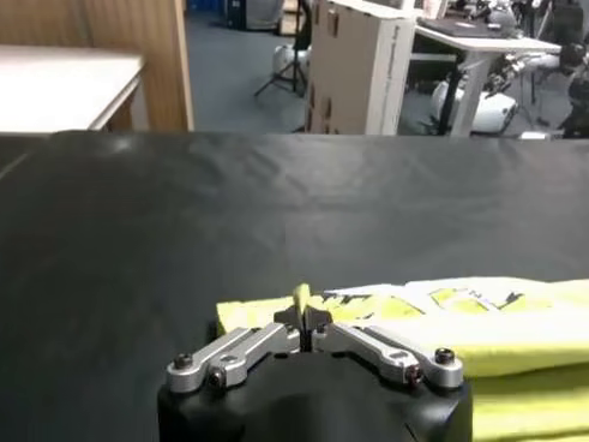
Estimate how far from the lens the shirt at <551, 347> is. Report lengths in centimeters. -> approximately 22.5 centimeters
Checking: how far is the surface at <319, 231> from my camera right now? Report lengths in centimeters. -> approximately 39.0 centimeters
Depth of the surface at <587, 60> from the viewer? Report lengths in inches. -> approximately 57.7 inches
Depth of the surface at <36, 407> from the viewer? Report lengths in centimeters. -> approximately 22.5 centimeters
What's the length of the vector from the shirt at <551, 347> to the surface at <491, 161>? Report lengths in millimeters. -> approximately 382 millimeters
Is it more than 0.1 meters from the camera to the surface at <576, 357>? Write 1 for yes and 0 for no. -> 1
